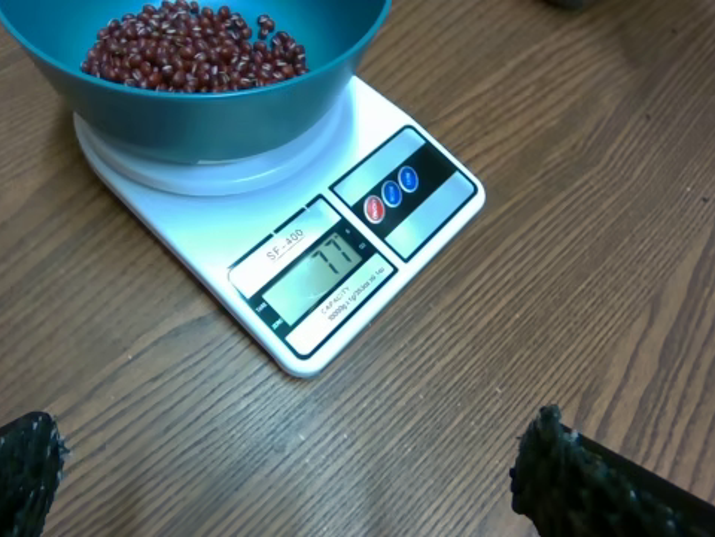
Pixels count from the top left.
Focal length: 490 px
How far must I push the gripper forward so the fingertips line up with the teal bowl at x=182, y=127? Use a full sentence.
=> Depth-wise, along the approach, the teal bowl lies in front of the fingers by 4.6 in.
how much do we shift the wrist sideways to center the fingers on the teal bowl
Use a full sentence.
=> Compared with the fingertips, the teal bowl sits off to the side by 1.7 in to the left.
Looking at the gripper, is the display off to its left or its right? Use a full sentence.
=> The side of the gripper that the display is on is the right.
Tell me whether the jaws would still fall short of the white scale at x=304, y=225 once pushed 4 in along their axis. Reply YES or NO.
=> YES
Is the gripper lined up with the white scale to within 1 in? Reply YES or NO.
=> YES
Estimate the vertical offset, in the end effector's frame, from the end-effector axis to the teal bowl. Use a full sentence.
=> In the tool frame, the up-or-down offset from the tool line to the teal bowl is 1.6 in up.
